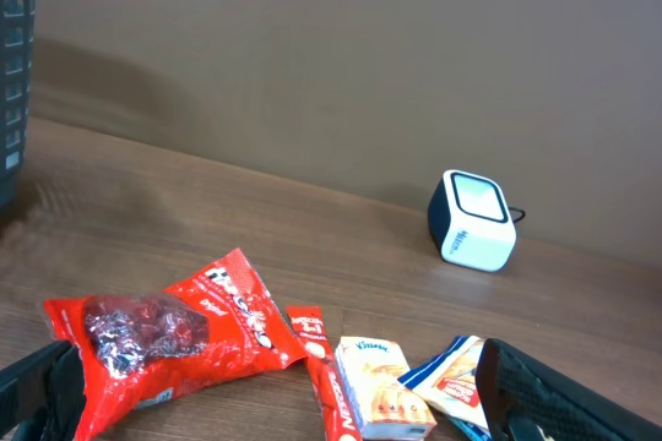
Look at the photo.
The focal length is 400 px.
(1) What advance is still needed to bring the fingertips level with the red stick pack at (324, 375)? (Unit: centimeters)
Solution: 14.2
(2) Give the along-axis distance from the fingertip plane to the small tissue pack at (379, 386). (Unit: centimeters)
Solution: 13.2
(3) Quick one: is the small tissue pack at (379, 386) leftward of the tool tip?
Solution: no
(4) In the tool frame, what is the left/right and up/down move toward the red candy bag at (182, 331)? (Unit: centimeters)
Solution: 6.6 to the left and 11.3 down
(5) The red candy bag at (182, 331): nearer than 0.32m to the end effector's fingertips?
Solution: yes
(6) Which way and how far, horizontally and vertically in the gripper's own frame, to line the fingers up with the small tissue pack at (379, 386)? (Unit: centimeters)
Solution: 7.1 to the right and 15.9 down
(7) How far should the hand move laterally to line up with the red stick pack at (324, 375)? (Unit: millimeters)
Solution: 33 to the right
